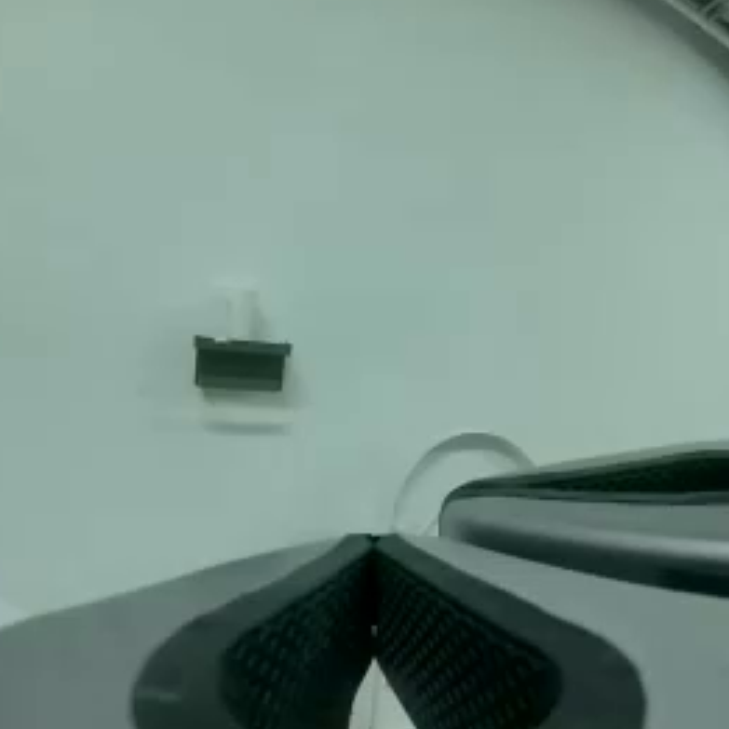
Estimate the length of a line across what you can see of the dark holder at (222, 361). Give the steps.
Real size ~ 16.9 cm
Edges: (196, 363), (283, 363)
Size in pixels = 283 - 196 = 87 px
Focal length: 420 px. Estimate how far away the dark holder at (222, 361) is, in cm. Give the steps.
Distance from the camera = focal length * real size / size in pixels = 420 * 16.9 / 87 = 81.6 cm
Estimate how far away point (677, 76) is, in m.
1.273
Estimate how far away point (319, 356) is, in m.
0.864
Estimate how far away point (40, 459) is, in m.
0.691
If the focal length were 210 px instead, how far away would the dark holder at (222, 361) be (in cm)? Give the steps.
Distance from the camera = focal length * real size / size in pixels = 210 * 16.9 / 87 = 40.8 cm
